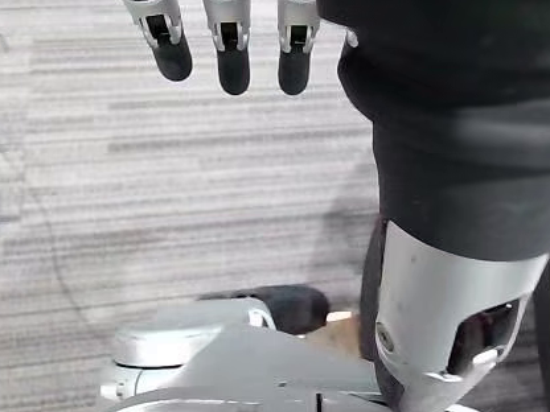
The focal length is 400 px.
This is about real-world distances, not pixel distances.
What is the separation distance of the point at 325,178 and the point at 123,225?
30.9cm

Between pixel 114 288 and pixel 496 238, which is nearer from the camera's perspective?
pixel 496 238

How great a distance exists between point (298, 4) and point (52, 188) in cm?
54.0

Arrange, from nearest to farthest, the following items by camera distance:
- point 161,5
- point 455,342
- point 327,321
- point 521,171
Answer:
1. point 521,171
2. point 455,342
3. point 161,5
4. point 327,321

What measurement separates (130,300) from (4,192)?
0.239m

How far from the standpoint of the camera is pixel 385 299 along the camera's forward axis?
0.084 metres

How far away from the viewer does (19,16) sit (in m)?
0.618

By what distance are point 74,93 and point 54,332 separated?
1.144 ft

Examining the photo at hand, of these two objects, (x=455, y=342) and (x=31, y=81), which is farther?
(x=31, y=81)

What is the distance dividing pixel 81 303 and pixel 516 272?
1.921ft

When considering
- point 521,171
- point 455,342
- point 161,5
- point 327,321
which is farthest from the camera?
point 327,321

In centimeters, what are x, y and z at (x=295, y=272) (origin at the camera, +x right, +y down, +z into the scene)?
(3.0, 9.6, 58.1)

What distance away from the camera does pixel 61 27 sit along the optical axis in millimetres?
623

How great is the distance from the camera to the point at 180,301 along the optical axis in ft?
1.838

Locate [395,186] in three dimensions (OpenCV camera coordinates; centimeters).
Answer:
(2.0, -0.3, 6.7)

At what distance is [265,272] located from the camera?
57.7 centimetres

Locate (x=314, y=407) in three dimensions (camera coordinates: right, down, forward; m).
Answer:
(0.008, 0.043, 0.088)

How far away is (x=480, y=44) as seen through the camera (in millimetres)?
47

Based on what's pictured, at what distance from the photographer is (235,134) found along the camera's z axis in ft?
2.037

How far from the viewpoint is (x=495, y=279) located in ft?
0.221

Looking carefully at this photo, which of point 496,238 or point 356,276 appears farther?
point 356,276

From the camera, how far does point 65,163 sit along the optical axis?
1.920 ft

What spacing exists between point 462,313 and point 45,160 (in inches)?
25.06
